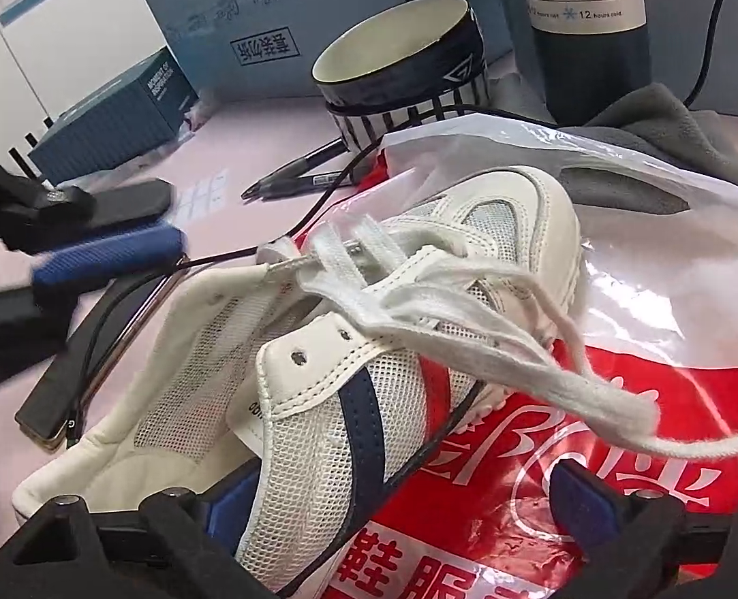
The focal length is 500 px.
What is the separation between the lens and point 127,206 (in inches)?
5.49

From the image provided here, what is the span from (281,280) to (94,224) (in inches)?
2.52

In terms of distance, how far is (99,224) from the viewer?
137 millimetres

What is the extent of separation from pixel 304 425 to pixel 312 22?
0.47 m

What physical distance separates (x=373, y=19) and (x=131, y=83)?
342 millimetres

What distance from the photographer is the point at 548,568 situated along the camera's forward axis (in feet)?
0.43

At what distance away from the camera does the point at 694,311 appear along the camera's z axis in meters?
0.17

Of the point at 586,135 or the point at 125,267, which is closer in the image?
the point at 125,267

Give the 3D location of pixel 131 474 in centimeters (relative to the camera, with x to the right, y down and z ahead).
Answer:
(-7.4, 5.2, 13.7)

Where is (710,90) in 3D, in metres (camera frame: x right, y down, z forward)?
(0.226, -0.149, 0.267)

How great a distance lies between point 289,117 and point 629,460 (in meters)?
0.47

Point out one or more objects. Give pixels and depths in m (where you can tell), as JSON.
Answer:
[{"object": "striped mug", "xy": [406, 62], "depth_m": 0.271}, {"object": "pink table", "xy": [236, 123], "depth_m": 0.567}, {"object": "dark vacuum bottle", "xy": [592, 1], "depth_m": 0.204}, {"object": "red-and-white plastic bag", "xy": [735, 301], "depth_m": 0.150}, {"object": "grey cloth", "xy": [658, 123], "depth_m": 0.196}, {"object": "white mesh shoe", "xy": [358, 396]}]

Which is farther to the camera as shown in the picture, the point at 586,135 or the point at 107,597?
the point at 586,135

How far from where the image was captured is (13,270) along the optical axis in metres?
0.55

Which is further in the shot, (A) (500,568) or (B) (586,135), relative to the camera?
(B) (586,135)

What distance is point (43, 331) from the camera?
0.530 feet

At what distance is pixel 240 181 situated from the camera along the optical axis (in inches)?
16.69

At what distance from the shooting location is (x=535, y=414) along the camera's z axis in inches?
6.77
